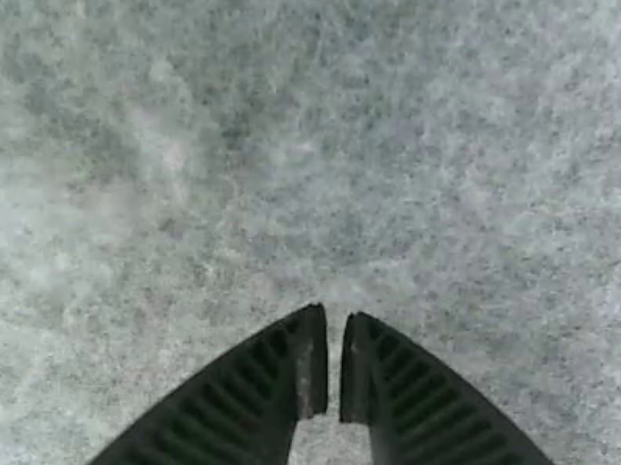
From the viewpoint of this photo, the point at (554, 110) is 13.8 cm away.
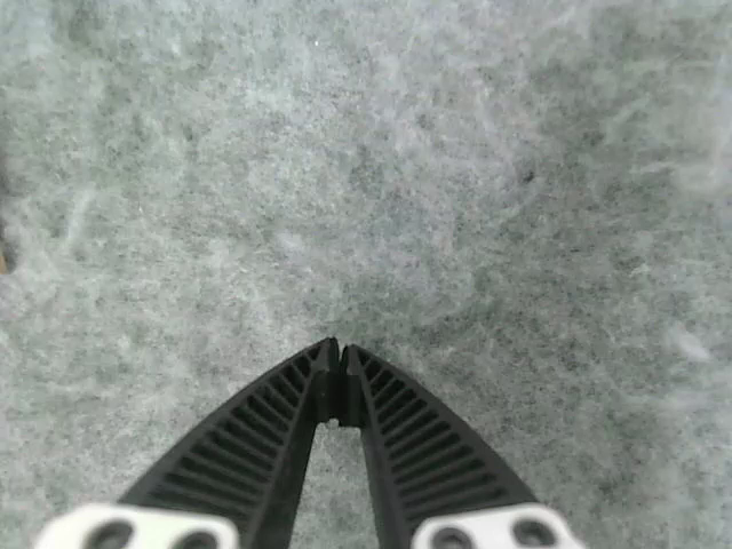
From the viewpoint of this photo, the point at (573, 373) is 13.2 cm away.
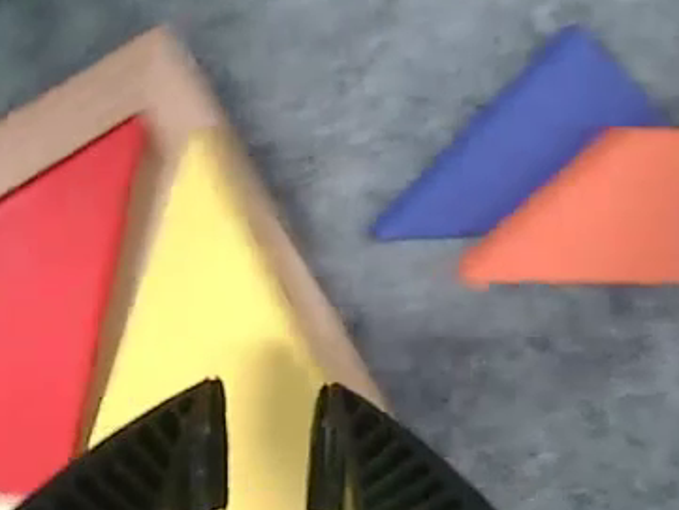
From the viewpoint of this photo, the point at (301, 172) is 16.0 cm away.
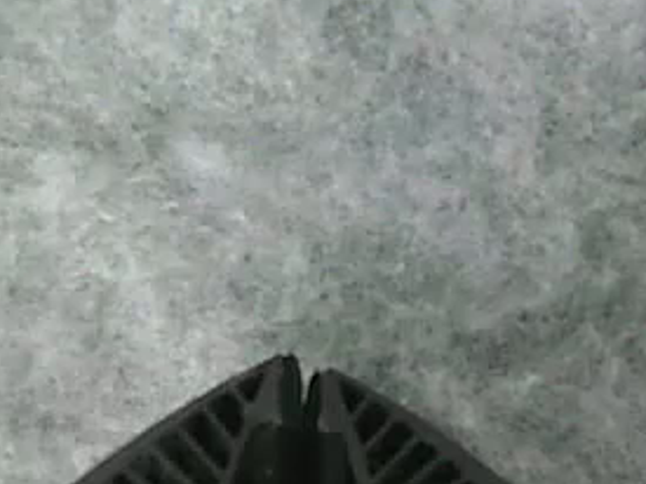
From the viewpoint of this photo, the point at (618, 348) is 13.3 cm away.
